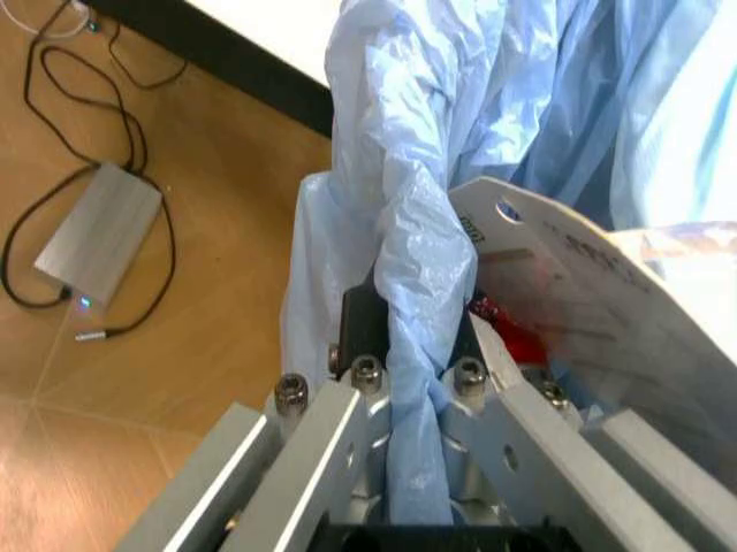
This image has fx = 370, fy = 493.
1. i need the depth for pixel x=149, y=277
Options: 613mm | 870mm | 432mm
870mm
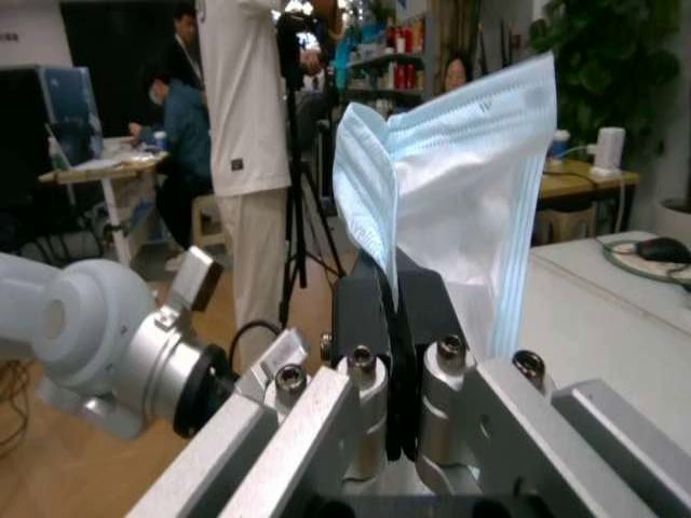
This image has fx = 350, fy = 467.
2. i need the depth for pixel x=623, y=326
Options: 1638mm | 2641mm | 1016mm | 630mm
630mm
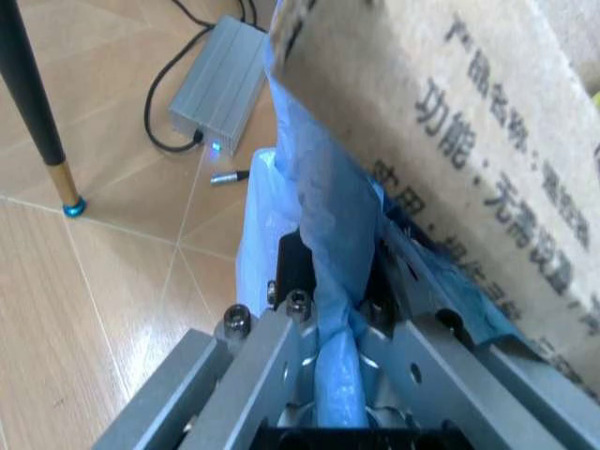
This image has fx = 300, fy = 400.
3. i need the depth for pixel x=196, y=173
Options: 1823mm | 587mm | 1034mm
587mm
